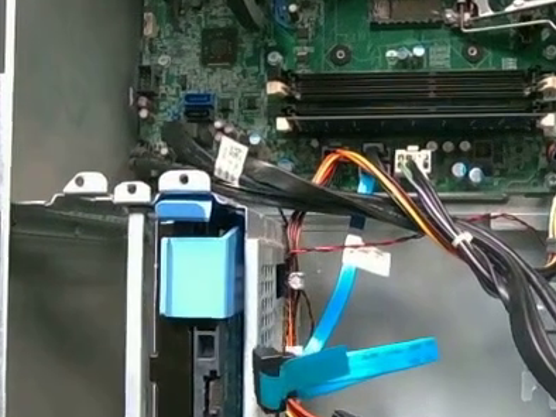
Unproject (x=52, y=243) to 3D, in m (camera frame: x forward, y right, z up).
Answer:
(0.257, -0.100, -0.016)

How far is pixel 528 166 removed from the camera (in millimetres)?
304

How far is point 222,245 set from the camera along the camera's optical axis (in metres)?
0.18

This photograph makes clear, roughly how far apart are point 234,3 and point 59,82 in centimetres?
9.1

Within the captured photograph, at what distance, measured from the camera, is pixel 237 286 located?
197 millimetres

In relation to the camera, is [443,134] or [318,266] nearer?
[443,134]

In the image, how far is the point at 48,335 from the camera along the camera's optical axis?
0.25m

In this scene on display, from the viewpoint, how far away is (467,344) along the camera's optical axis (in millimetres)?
317

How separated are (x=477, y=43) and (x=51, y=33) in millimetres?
220

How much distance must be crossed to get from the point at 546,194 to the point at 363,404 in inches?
6.34

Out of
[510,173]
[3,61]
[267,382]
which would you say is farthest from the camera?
[510,173]

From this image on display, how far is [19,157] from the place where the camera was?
0.23 meters

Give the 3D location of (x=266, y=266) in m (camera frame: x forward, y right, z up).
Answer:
(0.210, -0.004, -0.022)

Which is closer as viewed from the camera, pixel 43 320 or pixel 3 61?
pixel 3 61

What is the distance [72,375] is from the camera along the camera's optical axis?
26.4cm

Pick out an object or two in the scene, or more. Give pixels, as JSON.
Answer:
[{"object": "blue flat cable", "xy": [354, 369]}]

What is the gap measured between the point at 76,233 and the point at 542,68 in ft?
0.86

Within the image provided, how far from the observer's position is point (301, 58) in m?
0.33
